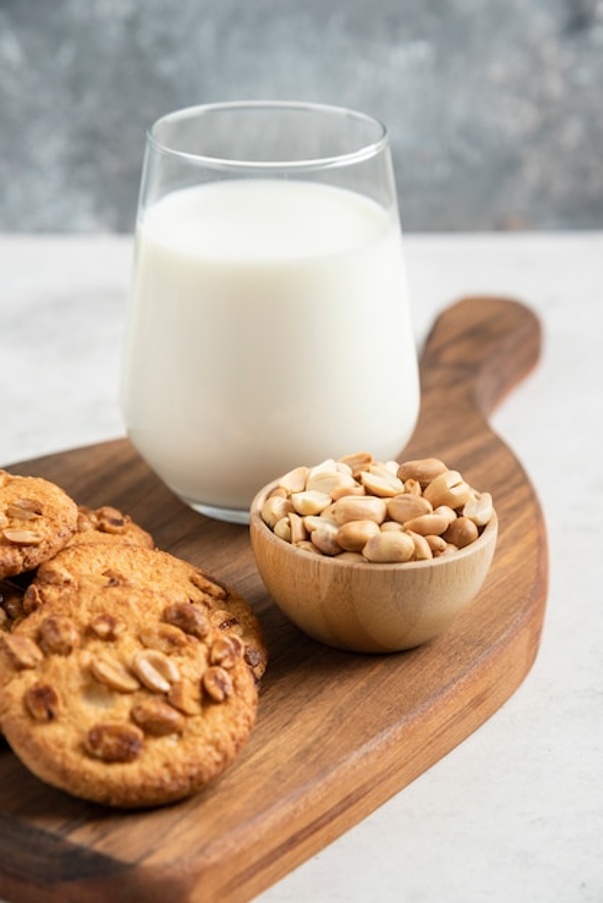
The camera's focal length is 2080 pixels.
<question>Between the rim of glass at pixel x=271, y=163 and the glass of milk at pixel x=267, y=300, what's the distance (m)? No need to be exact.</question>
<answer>0.04 meters</answer>
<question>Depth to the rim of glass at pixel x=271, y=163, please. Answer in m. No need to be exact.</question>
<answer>Its depth is about 0.56 meters.</answer>
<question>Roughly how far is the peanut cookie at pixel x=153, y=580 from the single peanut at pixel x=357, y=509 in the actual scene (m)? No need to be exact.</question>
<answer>That's roughly 0.05 meters.</answer>
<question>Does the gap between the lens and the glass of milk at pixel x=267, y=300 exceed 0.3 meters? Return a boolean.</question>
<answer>True</answer>
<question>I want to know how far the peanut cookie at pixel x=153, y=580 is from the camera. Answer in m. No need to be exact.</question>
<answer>0.52 meters.</answer>
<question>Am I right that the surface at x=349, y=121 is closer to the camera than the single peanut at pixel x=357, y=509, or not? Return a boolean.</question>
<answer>False</answer>
